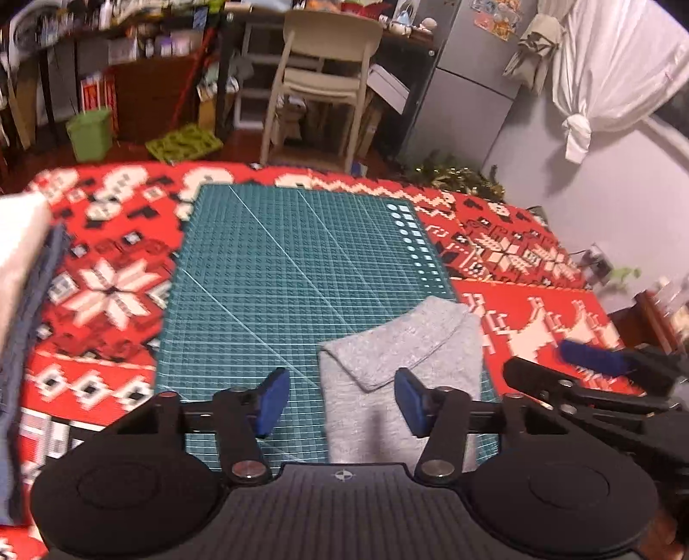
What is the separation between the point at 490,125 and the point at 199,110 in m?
1.512

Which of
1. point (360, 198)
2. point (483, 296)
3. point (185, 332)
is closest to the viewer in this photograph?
point (185, 332)

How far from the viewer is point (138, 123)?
124.0cm

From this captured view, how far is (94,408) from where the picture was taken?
0.178m

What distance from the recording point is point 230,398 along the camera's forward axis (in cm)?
9.4

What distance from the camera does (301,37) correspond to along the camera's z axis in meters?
0.811

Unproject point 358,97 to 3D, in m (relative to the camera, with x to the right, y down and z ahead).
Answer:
(0.052, -0.744, 1.004)

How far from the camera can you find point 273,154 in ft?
4.652

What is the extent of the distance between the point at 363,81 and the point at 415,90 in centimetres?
51.3

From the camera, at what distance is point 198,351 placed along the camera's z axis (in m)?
0.234

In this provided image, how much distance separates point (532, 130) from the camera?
1.283 m

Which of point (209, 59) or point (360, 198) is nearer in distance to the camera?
point (360, 198)

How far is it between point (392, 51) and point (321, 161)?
69.4cm

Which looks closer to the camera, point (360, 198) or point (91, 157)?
point (360, 198)

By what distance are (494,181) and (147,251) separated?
1849mm

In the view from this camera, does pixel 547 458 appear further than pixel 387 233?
No

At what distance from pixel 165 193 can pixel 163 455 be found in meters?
0.389

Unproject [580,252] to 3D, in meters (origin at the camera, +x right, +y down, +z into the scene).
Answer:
(1.007, -0.208, 1.092)

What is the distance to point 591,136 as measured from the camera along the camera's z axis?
3.072 feet

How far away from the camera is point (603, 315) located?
415mm

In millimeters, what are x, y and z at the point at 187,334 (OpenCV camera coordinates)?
(-129, 27, 241)

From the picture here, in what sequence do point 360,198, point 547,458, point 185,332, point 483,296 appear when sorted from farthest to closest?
1. point 360,198
2. point 483,296
3. point 185,332
4. point 547,458

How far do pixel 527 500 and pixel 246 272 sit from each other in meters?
0.291
